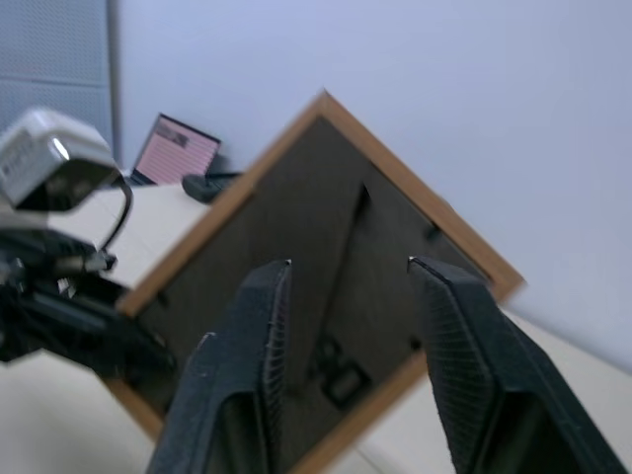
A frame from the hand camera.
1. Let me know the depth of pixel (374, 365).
About 17.8 centimeters
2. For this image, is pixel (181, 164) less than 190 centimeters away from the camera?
Yes
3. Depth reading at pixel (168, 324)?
About 19.7 centimeters
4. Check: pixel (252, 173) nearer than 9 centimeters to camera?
No
